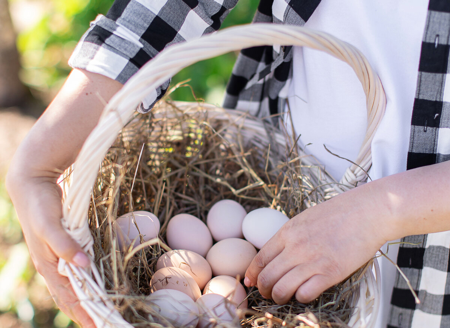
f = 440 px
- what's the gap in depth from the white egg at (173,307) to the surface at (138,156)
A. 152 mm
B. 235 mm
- A.
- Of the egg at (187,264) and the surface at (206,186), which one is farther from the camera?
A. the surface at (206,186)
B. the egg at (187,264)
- A.
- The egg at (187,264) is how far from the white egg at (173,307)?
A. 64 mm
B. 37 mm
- A.
